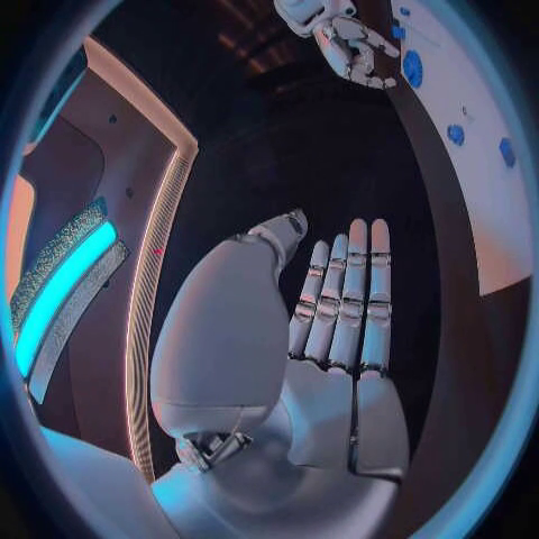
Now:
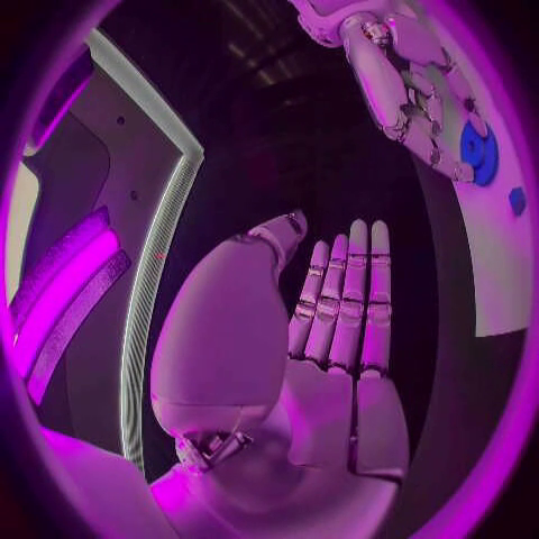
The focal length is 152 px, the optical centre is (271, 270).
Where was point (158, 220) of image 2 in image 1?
[155, 216]
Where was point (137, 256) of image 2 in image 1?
[135, 253]
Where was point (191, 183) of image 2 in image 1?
[186, 176]
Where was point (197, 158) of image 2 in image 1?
[191, 151]
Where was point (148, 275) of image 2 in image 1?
[147, 271]
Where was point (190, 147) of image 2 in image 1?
[184, 140]
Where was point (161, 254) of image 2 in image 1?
[159, 249]
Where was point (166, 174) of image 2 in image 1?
[161, 169]
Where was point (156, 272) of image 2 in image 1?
[155, 267]
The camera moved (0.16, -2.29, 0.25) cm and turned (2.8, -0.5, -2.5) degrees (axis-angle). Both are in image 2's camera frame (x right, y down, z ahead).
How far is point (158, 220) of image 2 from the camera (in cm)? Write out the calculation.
Same point in image 1: (155, 216)
Lens distortion: too large to triangulate
Depth ≈ 123.5 cm
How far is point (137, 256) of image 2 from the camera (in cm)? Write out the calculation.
Same point in image 1: (135, 253)
Lens distortion: too large to triangulate
Depth ≈ 112.1 cm
